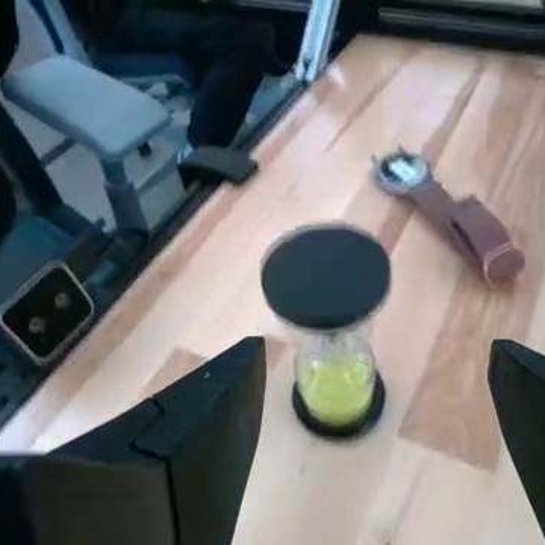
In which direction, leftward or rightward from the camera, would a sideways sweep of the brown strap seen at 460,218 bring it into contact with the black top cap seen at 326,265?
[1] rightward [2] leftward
2
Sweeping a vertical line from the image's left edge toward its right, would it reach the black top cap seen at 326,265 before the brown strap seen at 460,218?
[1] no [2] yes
2
